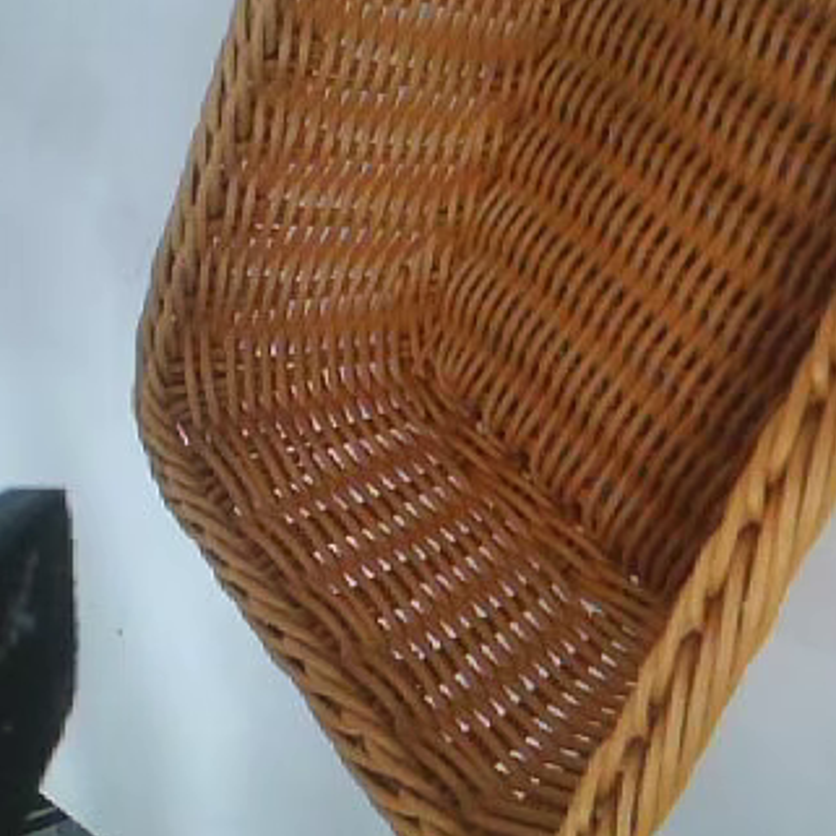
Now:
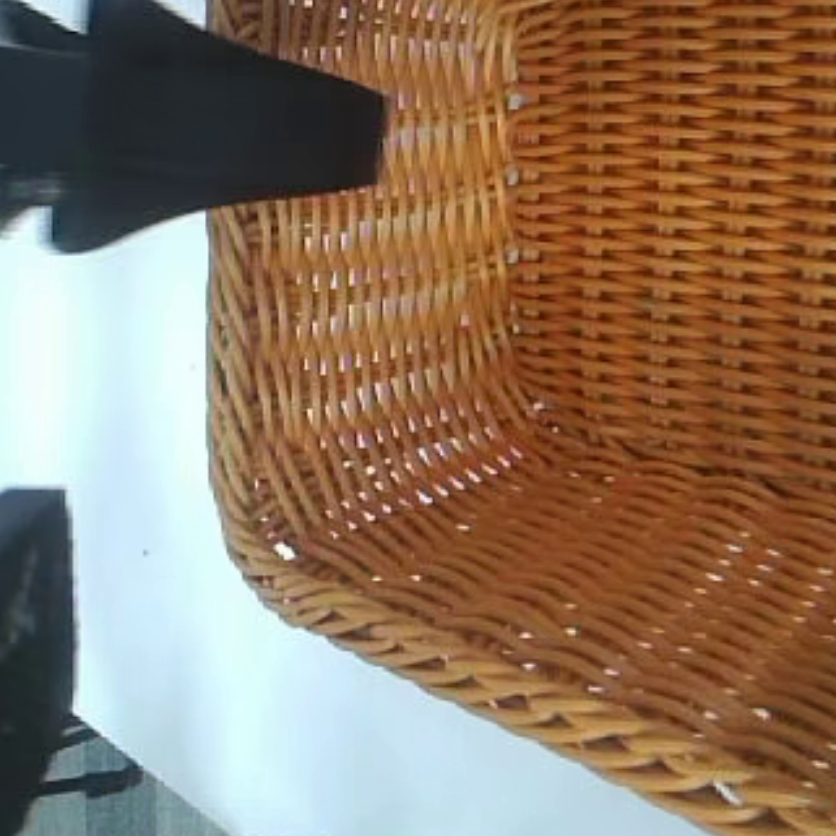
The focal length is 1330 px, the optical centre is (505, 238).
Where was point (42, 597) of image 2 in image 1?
on the gripper
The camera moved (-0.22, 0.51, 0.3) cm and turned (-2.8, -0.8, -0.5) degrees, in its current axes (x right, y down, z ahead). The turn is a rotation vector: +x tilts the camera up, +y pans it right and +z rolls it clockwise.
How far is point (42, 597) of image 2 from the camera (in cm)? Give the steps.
Match in image 1: it moves with the camera, so can't triangulate
Depth by eye ≈ 11.2 cm
